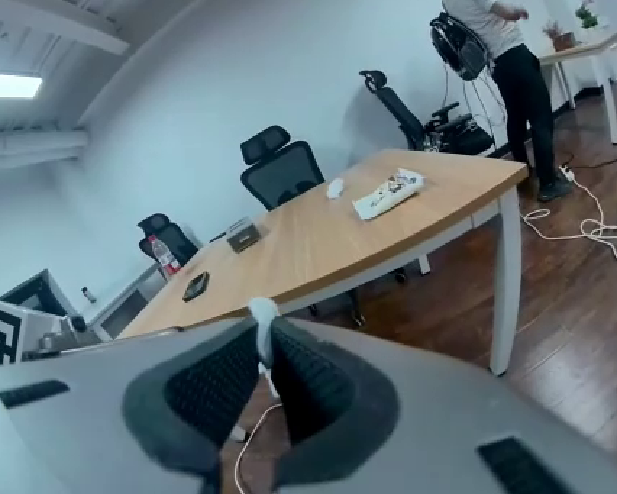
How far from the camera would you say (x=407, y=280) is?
1.314 m

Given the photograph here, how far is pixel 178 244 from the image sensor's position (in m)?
1.802

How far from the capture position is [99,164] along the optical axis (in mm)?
1659

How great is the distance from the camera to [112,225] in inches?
77.38

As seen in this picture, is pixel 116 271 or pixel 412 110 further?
pixel 116 271

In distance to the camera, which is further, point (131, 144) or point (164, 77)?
point (131, 144)

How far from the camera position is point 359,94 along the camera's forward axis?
156.9 cm

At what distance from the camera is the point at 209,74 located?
1.403 metres

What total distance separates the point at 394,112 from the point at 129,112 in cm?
241.2

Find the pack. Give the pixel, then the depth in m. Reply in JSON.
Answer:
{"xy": [390, 194], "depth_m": 0.487}

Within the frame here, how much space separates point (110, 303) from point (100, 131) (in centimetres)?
188.0

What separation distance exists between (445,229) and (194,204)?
6.836ft

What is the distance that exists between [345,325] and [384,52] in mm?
2084

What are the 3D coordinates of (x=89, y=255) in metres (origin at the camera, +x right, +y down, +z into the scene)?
(-2.588, 0.210, 1.846)

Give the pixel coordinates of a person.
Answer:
(496, 35)

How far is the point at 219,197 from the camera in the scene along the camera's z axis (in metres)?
1.900

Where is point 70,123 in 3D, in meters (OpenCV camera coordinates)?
(-2.663, -1.331, 1.320)

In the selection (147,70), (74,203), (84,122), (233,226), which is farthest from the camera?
(74,203)

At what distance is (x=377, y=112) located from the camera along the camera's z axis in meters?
1.635
